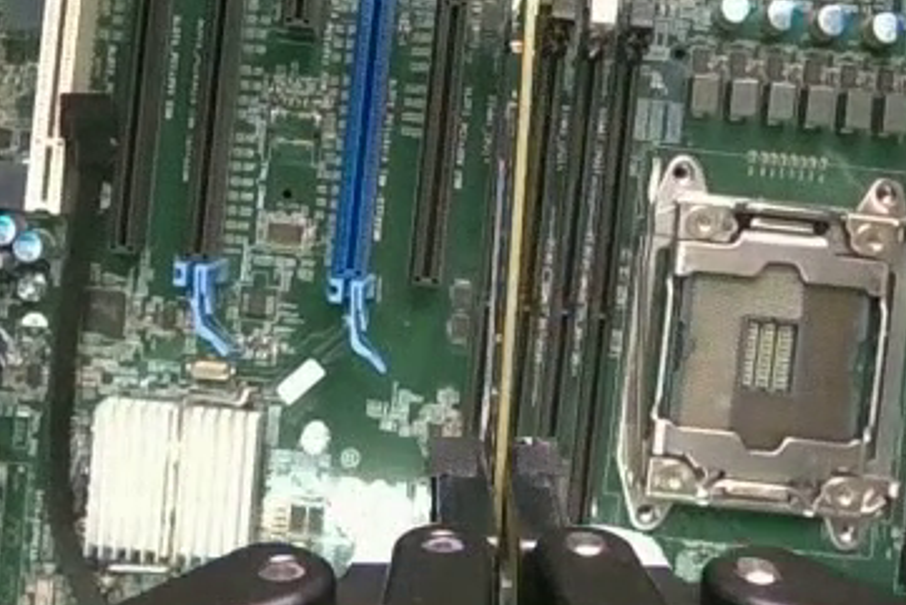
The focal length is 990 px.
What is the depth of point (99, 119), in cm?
25.6
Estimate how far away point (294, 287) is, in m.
0.274
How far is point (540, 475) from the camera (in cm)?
13.9
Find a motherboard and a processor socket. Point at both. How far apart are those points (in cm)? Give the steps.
Motherboard: pixel (540, 119), depth ≈ 26.9 cm
Processor socket: pixel (769, 325), depth ≈ 27.0 cm
Gap in the image plane ≈ 8.5 cm
Depth gap = 27.0 - 26.9 = 0.1 cm
Straight-line distance = sqrt(gap in the image plane^2 + depth gap^2) = sqrt(8.5^2 + 0.1^2) = 8.5 cm
